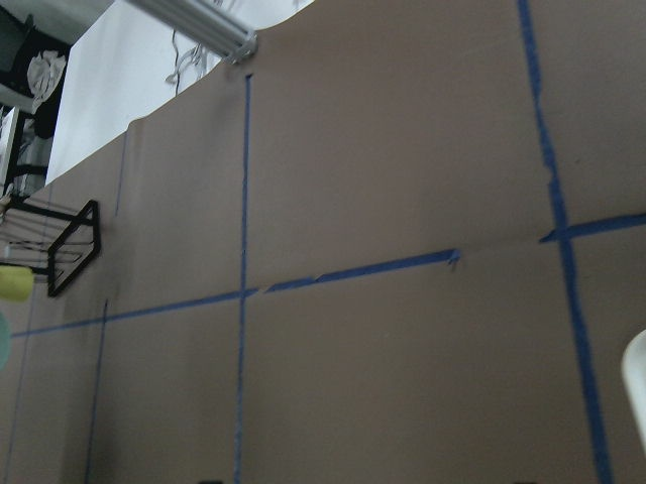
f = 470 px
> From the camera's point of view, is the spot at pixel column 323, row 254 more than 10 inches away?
yes
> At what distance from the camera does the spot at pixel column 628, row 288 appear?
13.2 inches.
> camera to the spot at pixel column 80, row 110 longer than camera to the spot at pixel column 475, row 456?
yes
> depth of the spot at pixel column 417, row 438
It's 16.4 inches away.
